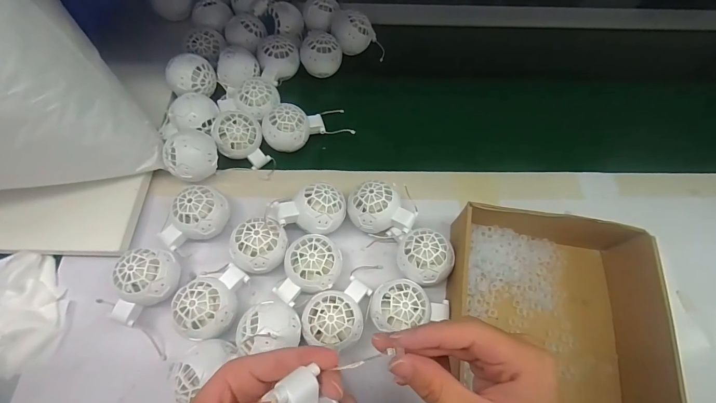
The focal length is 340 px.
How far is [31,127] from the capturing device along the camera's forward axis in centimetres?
32.7

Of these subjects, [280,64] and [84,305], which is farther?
[280,64]

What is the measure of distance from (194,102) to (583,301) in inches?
21.21

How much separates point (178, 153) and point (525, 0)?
0.752 meters

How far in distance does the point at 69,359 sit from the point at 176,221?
0.596ft

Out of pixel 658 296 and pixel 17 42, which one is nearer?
pixel 17 42

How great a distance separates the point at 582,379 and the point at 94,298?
54.7cm

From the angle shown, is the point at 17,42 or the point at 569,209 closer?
the point at 17,42

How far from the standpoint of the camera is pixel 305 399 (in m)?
0.193

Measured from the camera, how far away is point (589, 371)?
37.2 cm

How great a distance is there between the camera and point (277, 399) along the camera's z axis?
183 mm

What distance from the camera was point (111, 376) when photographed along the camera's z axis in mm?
360

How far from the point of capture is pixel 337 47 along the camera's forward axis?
51.0cm

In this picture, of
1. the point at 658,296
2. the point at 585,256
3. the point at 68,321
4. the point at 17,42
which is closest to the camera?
the point at 17,42

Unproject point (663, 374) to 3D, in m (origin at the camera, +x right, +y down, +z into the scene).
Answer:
(0.287, 0.163, 0.323)

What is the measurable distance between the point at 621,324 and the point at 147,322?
0.521m

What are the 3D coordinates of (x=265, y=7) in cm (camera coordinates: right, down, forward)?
(-14.2, -29.8, 52.5)

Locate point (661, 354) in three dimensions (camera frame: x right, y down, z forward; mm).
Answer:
(290, 147, 329)

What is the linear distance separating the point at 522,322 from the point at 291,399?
1.001ft

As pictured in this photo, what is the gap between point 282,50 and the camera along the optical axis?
497mm

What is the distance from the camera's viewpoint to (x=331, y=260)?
0.376 metres

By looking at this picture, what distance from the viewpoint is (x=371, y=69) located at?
61.0 cm

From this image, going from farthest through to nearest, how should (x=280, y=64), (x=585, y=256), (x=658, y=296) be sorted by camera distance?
(x=280, y=64) → (x=585, y=256) → (x=658, y=296)
